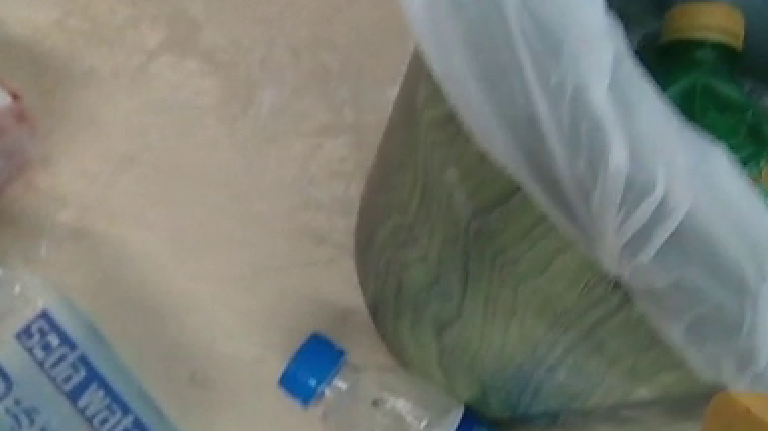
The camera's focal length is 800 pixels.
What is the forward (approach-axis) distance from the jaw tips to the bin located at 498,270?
121 mm.
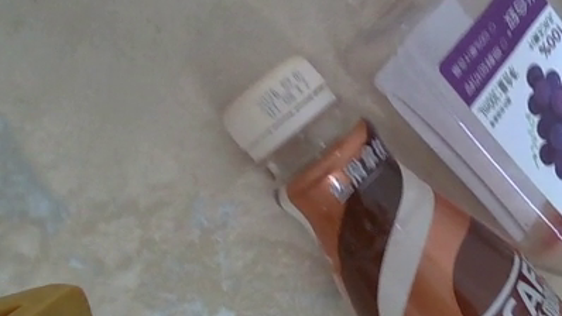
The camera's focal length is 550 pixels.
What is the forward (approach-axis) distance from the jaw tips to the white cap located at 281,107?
68 mm.
